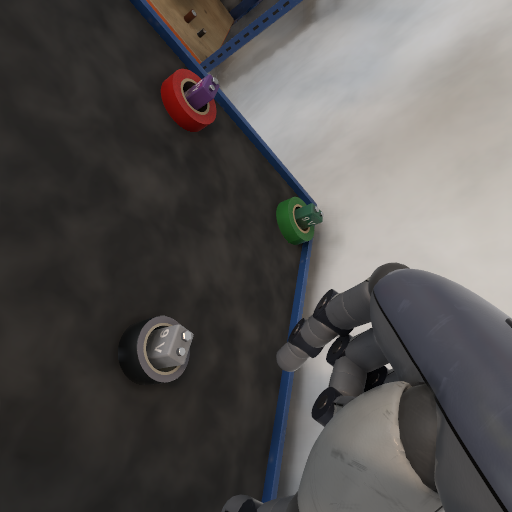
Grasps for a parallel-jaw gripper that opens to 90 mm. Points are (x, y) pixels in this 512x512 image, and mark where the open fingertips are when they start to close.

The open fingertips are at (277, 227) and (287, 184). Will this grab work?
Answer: No

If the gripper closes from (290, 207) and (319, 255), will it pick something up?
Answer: No

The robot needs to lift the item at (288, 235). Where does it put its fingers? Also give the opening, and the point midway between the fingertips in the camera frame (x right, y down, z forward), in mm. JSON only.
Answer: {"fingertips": [[294, 192], [302, 246]], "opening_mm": 77, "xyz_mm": [56, -49, 538]}

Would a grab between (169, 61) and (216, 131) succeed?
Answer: Yes

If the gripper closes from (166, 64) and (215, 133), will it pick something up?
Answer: Yes

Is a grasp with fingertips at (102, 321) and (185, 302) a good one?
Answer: No

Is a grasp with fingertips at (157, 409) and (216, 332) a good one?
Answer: No

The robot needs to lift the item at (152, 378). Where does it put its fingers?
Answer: [[149, 303], [163, 399]]

